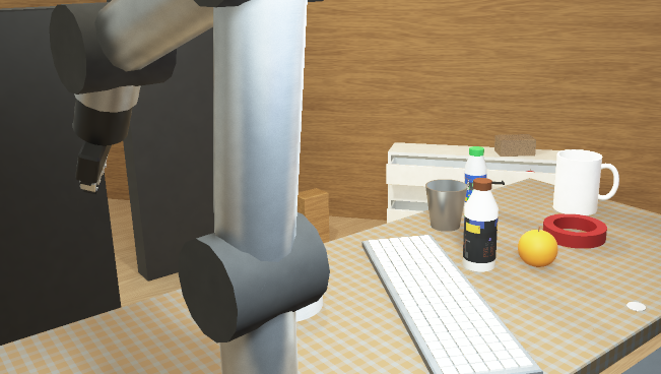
depth to the spot at pixel (285, 288): 0.614 m.
the bottle near (480, 228)/the cup near (446, 203) closer to camera: The bottle.
the spot at pixel (202, 367) z distance from camera: 0.838 m.
spatial distance the bottle near (480, 228) to the keyboard near (448, 316): 0.197 m.
closer one (the spot at pixel (480, 338), the spot at pixel (464, 264)): The spot at pixel (480, 338).
